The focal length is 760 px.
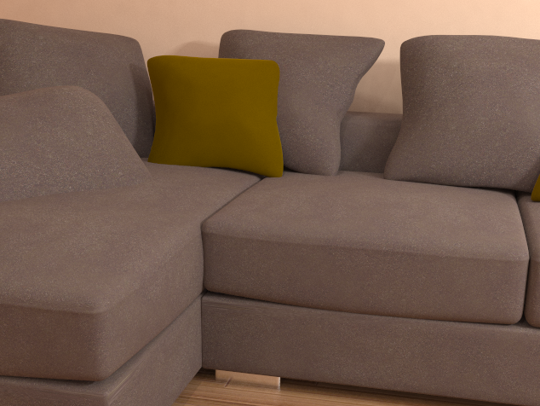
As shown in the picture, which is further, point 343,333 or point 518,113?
point 518,113

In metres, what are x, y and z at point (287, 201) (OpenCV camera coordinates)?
(0.06, 0.00, 2.52)

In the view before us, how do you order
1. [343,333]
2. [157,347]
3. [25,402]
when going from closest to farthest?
[25,402] → [157,347] → [343,333]

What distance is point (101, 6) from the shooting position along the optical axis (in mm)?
3802

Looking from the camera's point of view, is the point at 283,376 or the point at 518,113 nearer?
the point at 283,376

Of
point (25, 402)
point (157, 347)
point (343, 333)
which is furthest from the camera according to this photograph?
point (343, 333)

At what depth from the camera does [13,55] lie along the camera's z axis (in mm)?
3020

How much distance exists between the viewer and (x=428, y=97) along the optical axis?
114 inches

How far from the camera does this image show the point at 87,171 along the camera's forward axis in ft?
8.43

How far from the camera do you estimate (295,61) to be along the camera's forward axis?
3.13 meters

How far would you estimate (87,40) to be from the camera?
10.7 feet

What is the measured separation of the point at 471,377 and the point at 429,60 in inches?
50.5

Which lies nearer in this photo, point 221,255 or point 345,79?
point 221,255

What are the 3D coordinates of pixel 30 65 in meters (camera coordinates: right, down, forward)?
(-0.92, -0.53, 3.02)

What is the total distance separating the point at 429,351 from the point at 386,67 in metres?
1.66

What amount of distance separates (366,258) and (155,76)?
54.5 inches

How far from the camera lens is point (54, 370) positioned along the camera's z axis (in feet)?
5.99

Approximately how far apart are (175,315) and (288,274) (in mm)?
362

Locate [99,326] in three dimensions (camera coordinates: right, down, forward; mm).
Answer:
(-394, 286, 1773)

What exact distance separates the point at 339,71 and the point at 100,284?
64.0 inches

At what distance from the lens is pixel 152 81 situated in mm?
3193

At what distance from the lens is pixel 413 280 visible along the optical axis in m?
2.20

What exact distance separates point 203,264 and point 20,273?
0.64 meters
